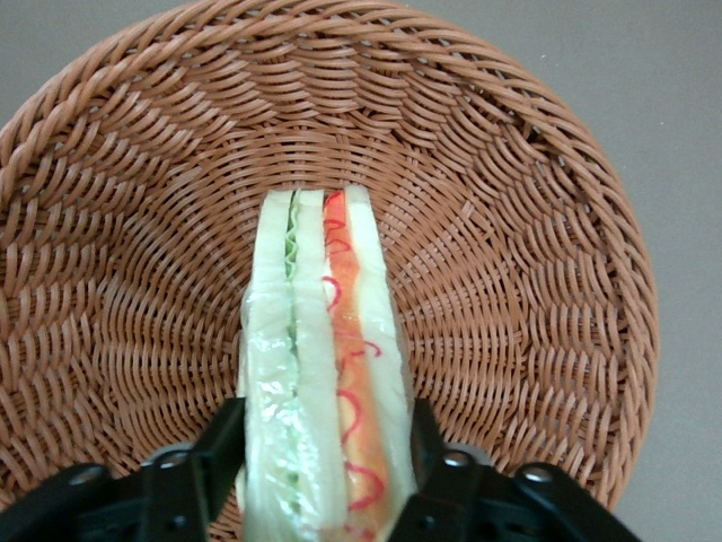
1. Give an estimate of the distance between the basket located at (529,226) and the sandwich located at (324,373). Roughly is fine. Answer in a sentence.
In the real scene, the basket located at (529,226) and the sandwich located at (324,373) are separated by 128 mm, point to point.
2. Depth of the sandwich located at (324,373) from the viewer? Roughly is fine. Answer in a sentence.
The range from the camera to the sandwich located at (324,373) is 135 mm.
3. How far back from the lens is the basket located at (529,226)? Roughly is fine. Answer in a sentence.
The depth of the basket located at (529,226) is 208 mm.
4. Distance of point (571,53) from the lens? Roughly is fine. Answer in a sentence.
From the lens, point (571,53) is about 224 mm away.
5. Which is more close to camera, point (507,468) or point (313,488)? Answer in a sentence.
When point (507,468) and point (313,488) are compared by distance to the camera, the closer is point (313,488).
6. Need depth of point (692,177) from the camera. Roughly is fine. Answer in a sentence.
Point (692,177) has a depth from the camera of 233 mm.
